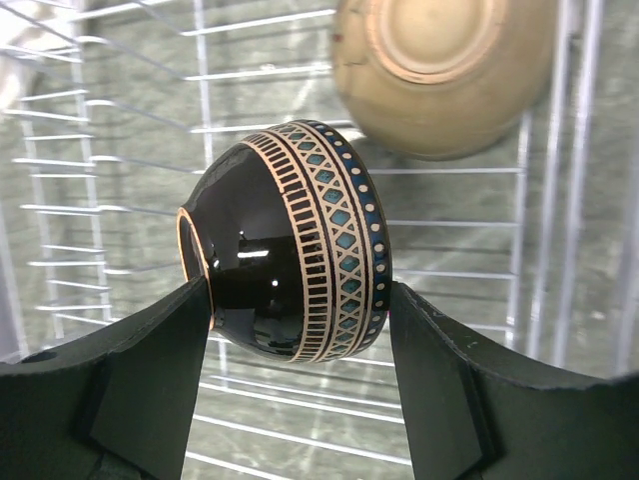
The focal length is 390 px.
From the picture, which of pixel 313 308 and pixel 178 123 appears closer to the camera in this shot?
pixel 313 308

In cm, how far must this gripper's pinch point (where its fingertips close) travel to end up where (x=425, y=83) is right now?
9.7

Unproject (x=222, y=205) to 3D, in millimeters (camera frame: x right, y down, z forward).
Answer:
(-35, -14, 143)

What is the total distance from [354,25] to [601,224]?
0.568ft

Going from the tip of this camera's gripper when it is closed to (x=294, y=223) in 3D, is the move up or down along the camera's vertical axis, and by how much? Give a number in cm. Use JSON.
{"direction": "up", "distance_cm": 2.4}

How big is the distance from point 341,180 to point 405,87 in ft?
0.186

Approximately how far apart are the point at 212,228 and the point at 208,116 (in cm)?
16.8

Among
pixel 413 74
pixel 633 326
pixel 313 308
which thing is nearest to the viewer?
pixel 313 308

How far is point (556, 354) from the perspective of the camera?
9.41 inches

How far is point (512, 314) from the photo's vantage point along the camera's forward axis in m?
0.243

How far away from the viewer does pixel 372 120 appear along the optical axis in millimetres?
194

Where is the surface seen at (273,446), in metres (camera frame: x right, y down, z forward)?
(-0.007, 0.034, 0.064)

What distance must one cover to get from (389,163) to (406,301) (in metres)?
0.138

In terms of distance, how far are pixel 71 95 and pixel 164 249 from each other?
0.148 meters

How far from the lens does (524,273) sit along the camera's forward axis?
0.236 metres

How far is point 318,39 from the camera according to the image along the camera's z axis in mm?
247

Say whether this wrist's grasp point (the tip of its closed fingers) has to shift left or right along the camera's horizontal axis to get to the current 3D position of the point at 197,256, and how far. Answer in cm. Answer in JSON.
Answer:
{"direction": "left", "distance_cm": 4.1}

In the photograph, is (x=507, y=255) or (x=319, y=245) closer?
(x=319, y=245)

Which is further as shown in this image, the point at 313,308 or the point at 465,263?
the point at 465,263

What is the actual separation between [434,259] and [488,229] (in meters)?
0.037

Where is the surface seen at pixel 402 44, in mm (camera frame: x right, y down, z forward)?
(34, -80, 158)

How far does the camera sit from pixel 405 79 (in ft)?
0.530

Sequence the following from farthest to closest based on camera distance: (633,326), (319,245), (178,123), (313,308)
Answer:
(178,123) → (633,326) → (319,245) → (313,308)

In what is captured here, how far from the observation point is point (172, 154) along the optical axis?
29.8 centimetres

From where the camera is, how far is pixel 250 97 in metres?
0.269

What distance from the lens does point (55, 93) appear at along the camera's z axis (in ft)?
1.057

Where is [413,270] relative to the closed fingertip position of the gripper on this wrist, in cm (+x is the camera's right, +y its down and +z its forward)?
(6.9, 0.1, 10.8)
